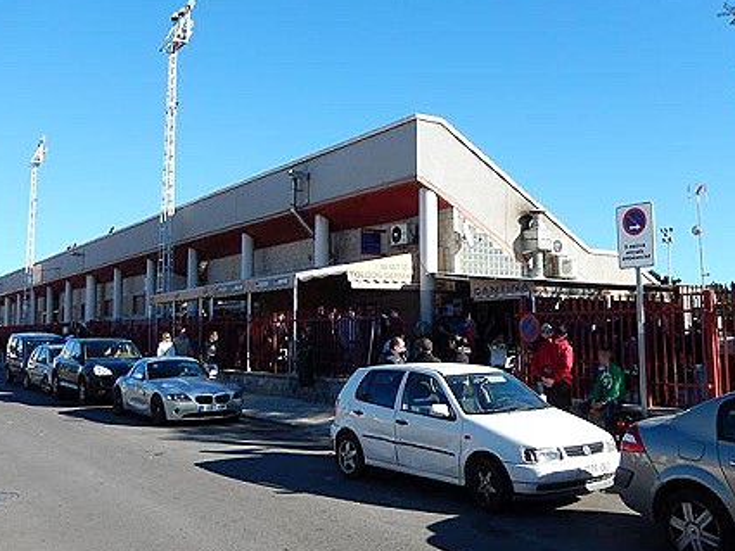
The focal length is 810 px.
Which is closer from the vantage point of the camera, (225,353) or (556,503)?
(556,503)

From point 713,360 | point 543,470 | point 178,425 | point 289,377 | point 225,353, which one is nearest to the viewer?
point 543,470

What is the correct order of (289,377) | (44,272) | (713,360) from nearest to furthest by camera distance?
1. (713,360)
2. (289,377)
3. (44,272)

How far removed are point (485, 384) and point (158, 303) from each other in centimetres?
2240

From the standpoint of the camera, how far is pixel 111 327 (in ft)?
130

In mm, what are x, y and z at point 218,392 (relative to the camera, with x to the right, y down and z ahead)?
(-2931, 2321, 16253)

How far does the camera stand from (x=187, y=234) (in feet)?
113

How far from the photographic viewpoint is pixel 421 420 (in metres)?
9.06

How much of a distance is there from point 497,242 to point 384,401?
41.4 feet

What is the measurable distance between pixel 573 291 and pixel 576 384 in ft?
19.6

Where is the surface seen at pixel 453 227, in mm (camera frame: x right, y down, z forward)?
(2241, -1255, 20836)

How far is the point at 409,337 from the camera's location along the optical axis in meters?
19.2

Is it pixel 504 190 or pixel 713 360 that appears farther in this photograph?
pixel 504 190

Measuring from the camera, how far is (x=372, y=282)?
19471 mm

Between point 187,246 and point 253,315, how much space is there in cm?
1323

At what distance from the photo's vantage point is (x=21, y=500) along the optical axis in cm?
910

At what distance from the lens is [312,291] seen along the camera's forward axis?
23.9m

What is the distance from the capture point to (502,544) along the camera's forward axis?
6969 mm

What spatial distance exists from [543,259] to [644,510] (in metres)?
16.4

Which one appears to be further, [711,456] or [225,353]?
[225,353]

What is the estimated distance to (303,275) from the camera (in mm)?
19793

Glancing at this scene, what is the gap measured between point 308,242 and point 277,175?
272 cm

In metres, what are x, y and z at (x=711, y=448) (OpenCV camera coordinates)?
(2.65, 1.34, 6.14)
